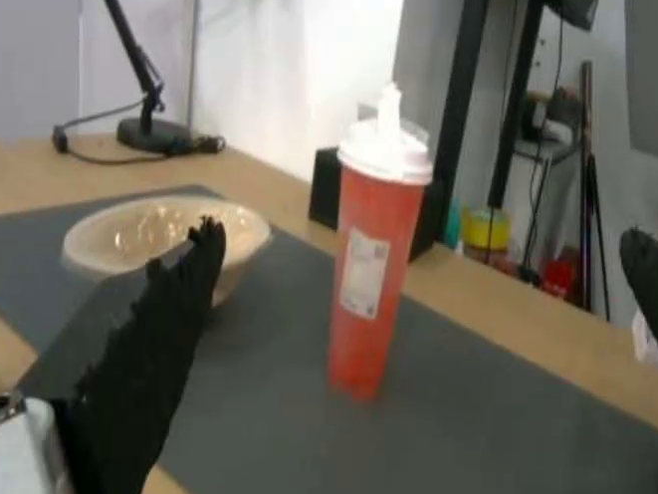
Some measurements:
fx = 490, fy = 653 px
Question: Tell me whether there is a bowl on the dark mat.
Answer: Yes, there is a bowl on the dark mat.

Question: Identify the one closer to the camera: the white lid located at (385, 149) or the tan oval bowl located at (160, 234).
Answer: The white lid.

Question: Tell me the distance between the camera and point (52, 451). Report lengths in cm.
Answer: About 7.5cm.

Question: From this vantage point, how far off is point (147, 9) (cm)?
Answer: About 123.7cm.

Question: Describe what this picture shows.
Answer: A tall red container with a white lid and a pale bowl sit on a dark grey mat on a wooden table, with black gripper fingers at the edges and a black stand in the background.

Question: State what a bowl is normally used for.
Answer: Holding or serving food

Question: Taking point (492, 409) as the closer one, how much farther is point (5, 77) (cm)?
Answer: About 78.7cm.

